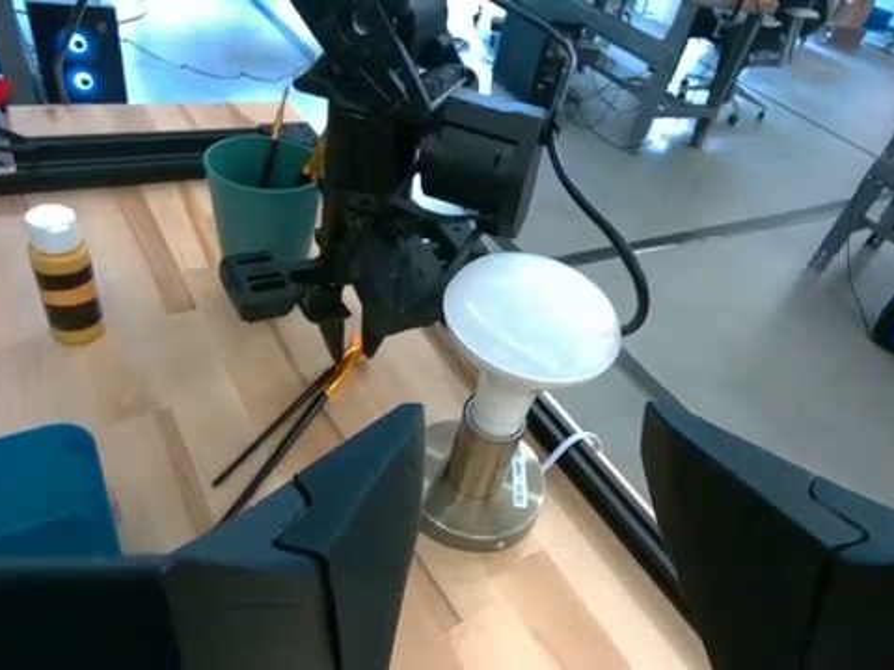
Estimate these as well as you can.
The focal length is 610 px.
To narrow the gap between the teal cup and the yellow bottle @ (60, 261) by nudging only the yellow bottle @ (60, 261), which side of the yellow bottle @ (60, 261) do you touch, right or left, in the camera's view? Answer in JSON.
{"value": "left"}
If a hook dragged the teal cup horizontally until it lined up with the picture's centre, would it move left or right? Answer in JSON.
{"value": "right"}
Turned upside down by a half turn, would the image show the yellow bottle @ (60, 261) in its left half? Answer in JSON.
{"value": "no"}
